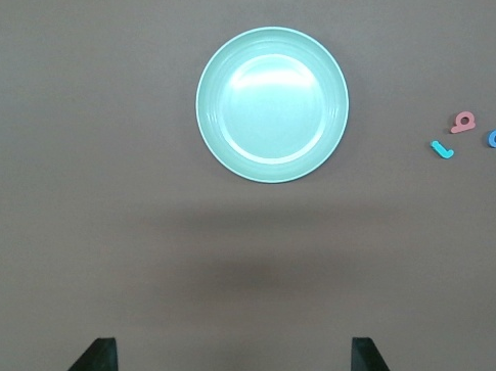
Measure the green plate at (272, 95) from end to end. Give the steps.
Actual size ≈ 19.8 cm
Endpoints: (272, 27), (272, 182)
Apparent size = 182 − 27 = 155 px
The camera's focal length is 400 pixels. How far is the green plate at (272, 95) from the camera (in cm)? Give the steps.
Depth = focal length × actual size ÷ apparent size = 400 × 19.8 ÷ 155 = 51.1 cm
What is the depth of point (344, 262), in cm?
57.5
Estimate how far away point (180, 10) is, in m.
0.516
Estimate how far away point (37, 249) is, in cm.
58.5
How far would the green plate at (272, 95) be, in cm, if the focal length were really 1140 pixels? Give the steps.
Depth = focal length × actual size ÷ apparent size = 1140 × 19.8 ÷ 155 = 145.6 cm
